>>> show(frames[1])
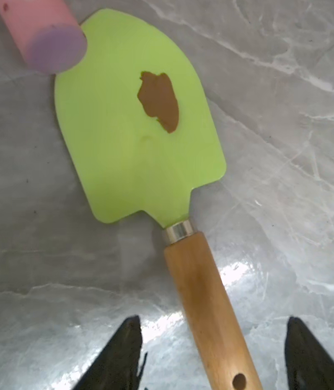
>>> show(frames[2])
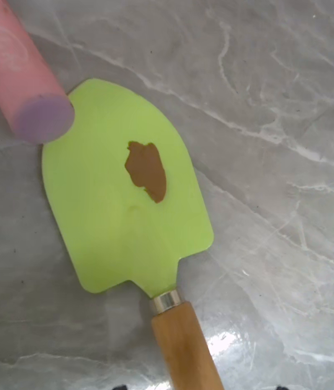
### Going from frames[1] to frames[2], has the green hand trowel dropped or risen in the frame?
Dropped

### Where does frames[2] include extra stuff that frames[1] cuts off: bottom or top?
Top

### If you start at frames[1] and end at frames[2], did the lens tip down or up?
Up

